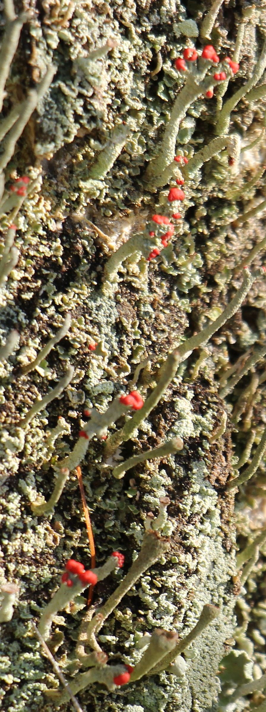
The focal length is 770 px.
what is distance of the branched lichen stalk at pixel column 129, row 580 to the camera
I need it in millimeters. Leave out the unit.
76

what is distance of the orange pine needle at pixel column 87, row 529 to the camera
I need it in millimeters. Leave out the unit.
83

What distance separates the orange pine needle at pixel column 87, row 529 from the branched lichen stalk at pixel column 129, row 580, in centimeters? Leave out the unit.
0.9

